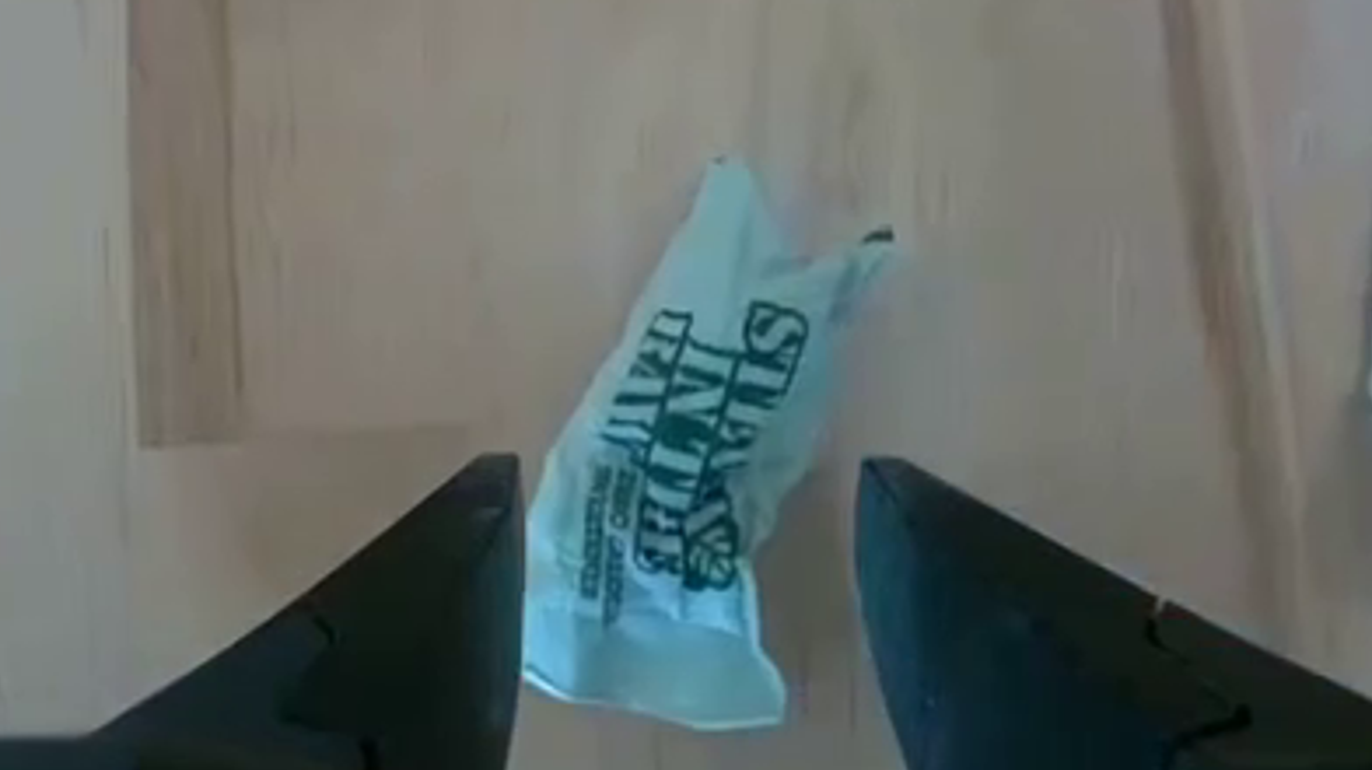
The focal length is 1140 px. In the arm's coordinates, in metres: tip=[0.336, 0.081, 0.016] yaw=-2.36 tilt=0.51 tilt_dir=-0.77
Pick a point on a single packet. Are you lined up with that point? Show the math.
Single packet: pixel (670, 491)
Going straight down, the gripper lands at: (695, 506)
Offset right in the picture ≈ -0.002 m
Offset up in the picture ≈ 0.001 m
Picture right, in the arm's axes = (cos(yaw), sin(yaw)) = (cos(-2.36), sin(-2.36)) = (-0.710, -0.704)
Picture up, in the arm's axes = (-sin(yaw), cos(yaw)) = (0.704, -0.710)
Move = offset right * picture right + offset up * picture up = -0.002 * (-0.710, -0.704) + 0.001 * (0.704, -0.710) = (0.002, 0.001) m
Goal = tip + move = (0.336, 0.081) + (0.002, 0.001) = (0.338, 0.082) m
Distance to move = sqrt(0.002^2 + 0.001^2) = 0.002 m
Lined up (within 0.02 m)? 0.002 < 0.02, so yes
